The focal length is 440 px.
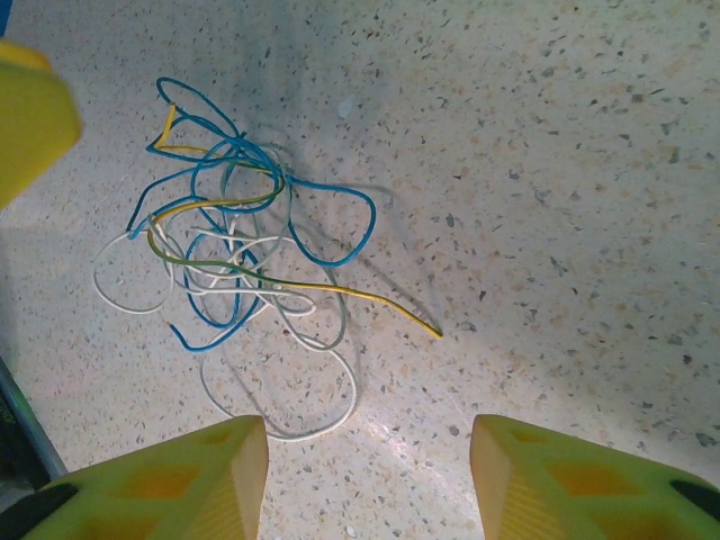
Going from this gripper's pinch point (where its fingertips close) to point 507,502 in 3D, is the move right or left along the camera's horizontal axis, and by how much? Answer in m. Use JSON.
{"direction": "right", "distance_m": 0.022}

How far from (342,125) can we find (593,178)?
4.07 inches

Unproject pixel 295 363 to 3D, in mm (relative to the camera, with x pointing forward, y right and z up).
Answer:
(195, -29, -39)

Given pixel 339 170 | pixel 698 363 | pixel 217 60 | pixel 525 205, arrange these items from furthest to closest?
pixel 217 60 > pixel 339 170 > pixel 525 205 > pixel 698 363

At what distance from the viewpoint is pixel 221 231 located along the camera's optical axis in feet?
0.75

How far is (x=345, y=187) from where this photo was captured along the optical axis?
0.19 m

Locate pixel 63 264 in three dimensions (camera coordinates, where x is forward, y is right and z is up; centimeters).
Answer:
(32.5, -22.2, 0.7)

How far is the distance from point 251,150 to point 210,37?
0.09 metres

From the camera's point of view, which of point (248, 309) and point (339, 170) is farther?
point (248, 309)

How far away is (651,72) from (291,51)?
15.3 cm

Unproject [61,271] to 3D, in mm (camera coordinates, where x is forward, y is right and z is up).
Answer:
(326, -225, 2)

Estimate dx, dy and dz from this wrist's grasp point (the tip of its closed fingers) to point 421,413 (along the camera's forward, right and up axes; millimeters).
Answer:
(67, 20, -16)

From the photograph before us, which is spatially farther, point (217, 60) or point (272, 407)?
point (217, 60)

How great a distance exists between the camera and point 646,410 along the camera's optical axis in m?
0.12

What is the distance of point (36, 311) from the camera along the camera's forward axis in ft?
1.13

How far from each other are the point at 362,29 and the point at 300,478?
195 millimetres

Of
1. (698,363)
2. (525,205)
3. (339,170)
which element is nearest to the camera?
(698,363)

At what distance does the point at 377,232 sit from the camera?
0.18 meters

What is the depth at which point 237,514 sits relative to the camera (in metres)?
0.08

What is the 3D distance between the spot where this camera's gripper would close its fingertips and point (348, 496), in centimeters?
9.8

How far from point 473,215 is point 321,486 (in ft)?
0.41

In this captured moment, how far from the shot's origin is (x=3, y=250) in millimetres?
391

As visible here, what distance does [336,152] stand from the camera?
0.627ft

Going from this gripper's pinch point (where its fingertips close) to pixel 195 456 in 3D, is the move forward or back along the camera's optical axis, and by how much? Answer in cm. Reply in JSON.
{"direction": "back", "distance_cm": 2.0}

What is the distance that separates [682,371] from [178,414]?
0.23 meters

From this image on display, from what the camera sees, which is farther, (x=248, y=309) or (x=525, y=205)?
(x=248, y=309)

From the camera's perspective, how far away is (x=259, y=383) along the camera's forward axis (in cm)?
20.6
